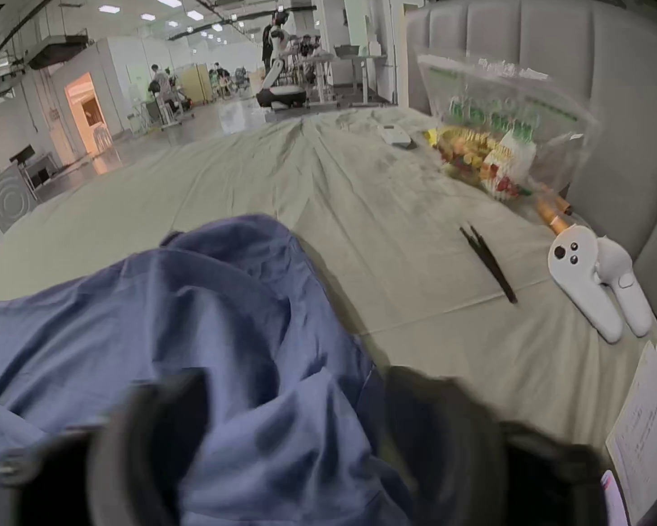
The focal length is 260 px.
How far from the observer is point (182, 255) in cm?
20.0

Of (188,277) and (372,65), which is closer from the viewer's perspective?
(188,277)

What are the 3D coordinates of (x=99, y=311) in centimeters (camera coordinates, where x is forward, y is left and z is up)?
(20.0, 24.8, -5.5)

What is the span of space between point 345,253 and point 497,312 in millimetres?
157

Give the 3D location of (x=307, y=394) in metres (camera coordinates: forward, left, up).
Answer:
(0.141, 0.011, -0.079)

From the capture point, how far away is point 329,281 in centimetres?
23.4

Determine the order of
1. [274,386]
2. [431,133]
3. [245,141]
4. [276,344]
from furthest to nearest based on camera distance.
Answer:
[245,141]
[431,133]
[276,344]
[274,386]

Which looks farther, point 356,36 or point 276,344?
point 356,36

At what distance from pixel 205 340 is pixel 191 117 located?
5942 millimetres

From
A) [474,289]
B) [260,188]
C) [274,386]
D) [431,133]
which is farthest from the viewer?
[431,133]

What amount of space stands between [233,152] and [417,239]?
0.475 metres

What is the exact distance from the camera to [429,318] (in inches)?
7.80

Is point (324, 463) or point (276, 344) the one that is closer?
point (324, 463)

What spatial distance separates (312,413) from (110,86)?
7.694 m

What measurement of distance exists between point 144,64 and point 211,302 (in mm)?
7470

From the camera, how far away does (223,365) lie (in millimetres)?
153

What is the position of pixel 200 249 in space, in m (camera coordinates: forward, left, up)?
(0.219, 0.119, 0.012)

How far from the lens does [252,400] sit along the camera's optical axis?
14.1 cm

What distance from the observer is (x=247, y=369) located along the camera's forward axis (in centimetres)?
15.3

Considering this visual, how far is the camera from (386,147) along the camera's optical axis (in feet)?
1.524

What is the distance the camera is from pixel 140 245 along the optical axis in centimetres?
29.5

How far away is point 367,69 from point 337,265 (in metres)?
4.059

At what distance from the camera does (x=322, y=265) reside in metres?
0.248
